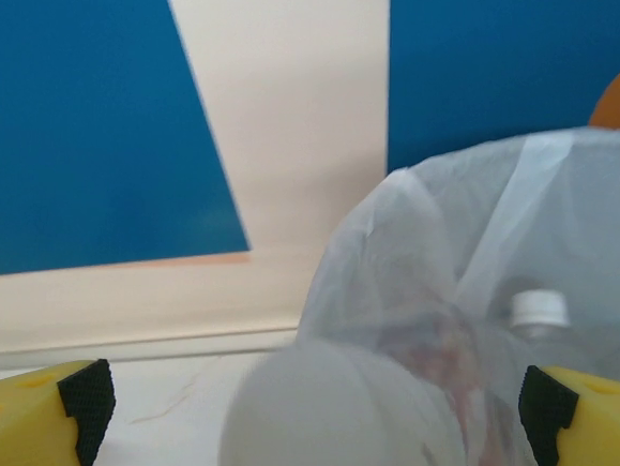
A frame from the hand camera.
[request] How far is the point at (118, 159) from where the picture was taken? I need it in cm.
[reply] 31 centimetres.
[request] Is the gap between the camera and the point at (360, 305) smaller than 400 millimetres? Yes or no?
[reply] Yes.
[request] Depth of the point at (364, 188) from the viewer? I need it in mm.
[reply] 340 millimetres.
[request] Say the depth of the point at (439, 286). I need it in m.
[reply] 0.25 metres.
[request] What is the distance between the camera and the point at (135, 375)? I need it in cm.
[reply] 46 centimetres.
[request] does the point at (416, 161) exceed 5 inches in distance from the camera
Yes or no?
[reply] Yes.
